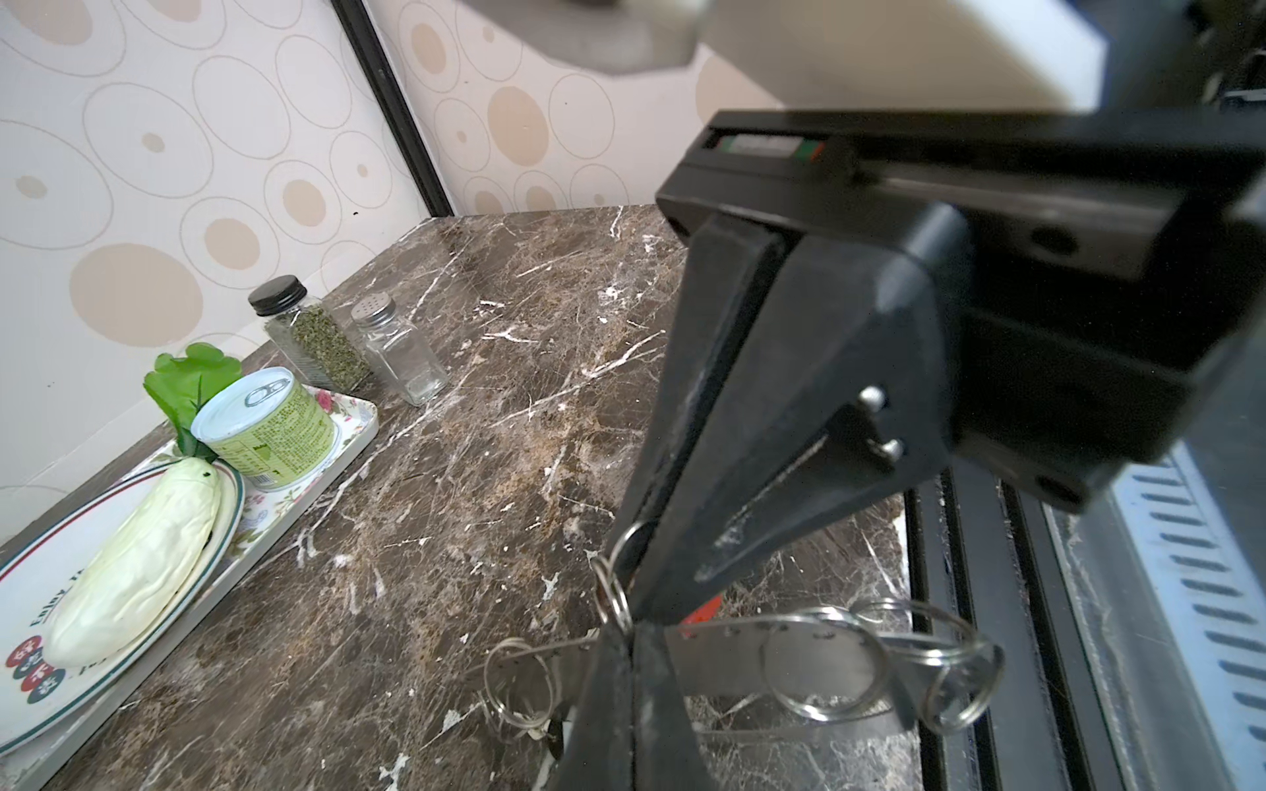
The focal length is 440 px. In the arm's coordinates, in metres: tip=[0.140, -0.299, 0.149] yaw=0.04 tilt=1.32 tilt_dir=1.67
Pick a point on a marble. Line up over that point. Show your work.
Marble: pixel (314, 690)
Where the gripper would land: (691, 789)
Offset right in the picture ≈ -0.206 m
Offset up in the picture ≈ 0.048 m
Picture right, in the arm's axes = (cos(yaw), sin(yaw)) = (cos(0.04), sin(0.04)) = (0.999, 0.040)
Picture up, in the arm's axes = (-sin(yaw), cos(yaw)) = (-0.040, 0.999)
Move = offset right × picture right + offset up × picture up = -0.206 × (0.999, 0.040) + 0.048 × (-0.040, 0.999) = (-0.208, 0.040) m
Target = tip + move = (0.140, -0.299) + (-0.208, 0.040) = (-0.068, -0.259) m
Length of the move = √((-0.208)² + 0.040²) = 0.212 m
Lined up before moving (within 0.02 m)? 0.212 ≥ 0.02, so no
